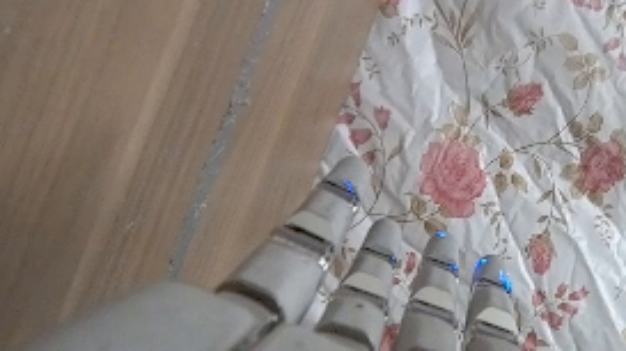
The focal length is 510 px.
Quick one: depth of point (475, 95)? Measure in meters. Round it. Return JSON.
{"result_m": 0.57}

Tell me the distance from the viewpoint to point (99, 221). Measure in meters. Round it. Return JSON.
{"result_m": 0.26}

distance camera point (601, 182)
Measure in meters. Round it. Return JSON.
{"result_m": 0.53}

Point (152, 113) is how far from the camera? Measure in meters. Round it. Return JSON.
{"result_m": 0.27}

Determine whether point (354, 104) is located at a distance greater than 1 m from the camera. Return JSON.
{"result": false}

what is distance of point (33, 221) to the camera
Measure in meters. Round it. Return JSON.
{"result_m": 0.22}

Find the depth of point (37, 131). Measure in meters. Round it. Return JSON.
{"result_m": 0.21}

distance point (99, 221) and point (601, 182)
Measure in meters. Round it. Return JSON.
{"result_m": 0.49}

